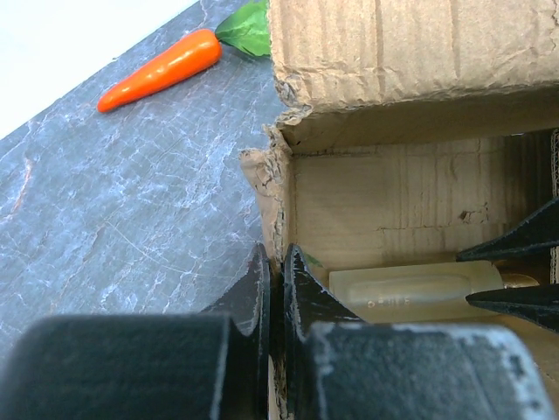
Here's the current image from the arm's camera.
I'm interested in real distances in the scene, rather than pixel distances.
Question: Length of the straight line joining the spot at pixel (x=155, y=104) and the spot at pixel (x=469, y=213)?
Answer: ~38.5 cm

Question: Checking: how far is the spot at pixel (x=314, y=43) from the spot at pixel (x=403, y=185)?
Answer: ~22.3 cm

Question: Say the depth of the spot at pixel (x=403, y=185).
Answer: ~31.2 cm

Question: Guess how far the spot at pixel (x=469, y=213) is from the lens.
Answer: ~31.1 cm

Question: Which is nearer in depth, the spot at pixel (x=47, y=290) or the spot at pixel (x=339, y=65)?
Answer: the spot at pixel (x=339, y=65)

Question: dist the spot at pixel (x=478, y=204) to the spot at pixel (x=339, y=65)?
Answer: ~25.2 cm

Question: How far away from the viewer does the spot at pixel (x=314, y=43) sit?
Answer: ~11.5 cm

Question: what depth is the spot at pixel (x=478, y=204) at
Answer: ~30.9 cm

